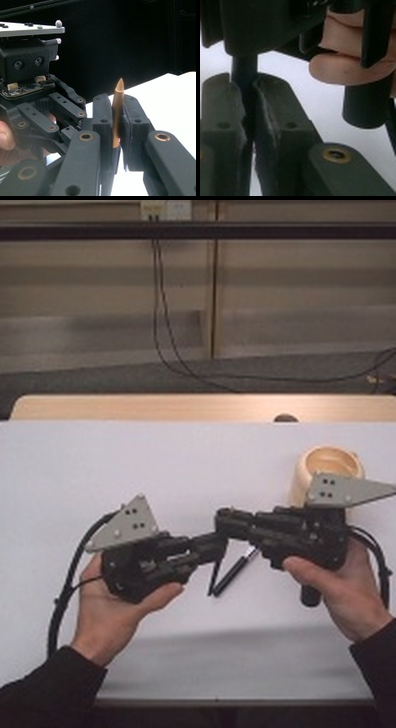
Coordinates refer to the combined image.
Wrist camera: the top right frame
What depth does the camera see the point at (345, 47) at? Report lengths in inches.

7.2 inches

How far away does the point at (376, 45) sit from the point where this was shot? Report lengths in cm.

14.2 centimeters

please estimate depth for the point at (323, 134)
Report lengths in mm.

391 millimeters

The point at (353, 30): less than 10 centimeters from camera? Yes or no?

No

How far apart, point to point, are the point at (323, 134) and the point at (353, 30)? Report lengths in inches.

8.8 inches

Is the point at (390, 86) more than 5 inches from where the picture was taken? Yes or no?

Yes

